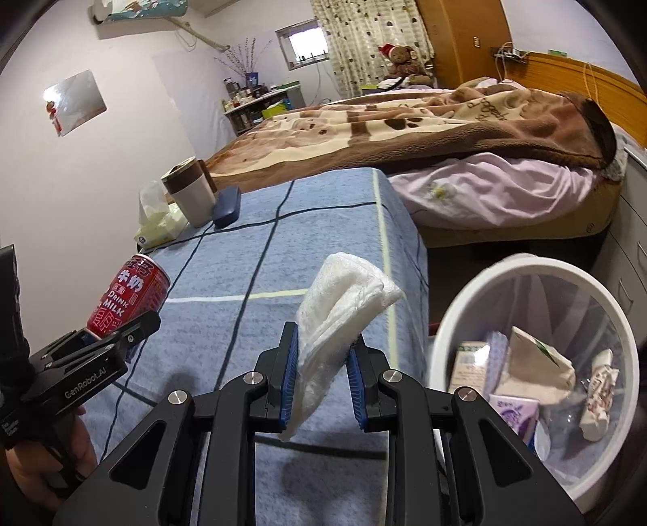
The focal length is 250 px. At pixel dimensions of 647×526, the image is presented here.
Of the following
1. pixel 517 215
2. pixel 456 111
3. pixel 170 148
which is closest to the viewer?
pixel 517 215

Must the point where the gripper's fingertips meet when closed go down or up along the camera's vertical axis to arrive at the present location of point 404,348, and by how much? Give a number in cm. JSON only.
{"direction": "down", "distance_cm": 3.1}

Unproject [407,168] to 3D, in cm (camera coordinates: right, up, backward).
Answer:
(20.5, 22.8, -51.2)

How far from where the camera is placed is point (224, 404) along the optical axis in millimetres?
62

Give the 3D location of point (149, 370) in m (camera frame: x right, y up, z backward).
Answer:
(-0.213, -0.130, -0.243)

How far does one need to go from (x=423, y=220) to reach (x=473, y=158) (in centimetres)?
20.6

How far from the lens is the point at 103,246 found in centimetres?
102.5

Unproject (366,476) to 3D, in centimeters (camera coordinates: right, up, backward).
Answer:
(3.4, -14.2, -12.3)

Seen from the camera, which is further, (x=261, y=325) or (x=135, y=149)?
(x=135, y=149)

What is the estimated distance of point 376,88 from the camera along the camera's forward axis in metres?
1.823

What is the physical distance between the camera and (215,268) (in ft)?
1.143

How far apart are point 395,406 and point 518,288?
23.1 cm

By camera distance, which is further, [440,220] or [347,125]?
[347,125]

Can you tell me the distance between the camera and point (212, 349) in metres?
0.243

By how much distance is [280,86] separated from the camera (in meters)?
2.136

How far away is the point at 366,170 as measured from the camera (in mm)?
429

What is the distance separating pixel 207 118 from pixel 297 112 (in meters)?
1.104

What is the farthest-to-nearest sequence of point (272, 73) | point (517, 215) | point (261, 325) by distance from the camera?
point (272, 73), point (517, 215), point (261, 325)

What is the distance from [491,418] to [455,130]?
614 mm

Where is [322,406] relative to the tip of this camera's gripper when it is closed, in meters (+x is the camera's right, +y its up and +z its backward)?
(0.003, -0.071, -0.043)

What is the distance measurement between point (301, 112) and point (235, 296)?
55.95 inches

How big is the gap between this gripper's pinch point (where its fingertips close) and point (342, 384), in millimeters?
78

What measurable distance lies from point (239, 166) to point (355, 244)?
758 mm

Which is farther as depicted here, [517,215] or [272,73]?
[272,73]

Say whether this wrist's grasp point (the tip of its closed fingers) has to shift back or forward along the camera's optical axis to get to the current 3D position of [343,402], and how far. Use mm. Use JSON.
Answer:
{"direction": "forward", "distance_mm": 41}

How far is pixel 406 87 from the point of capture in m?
1.726

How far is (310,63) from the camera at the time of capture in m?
1.983
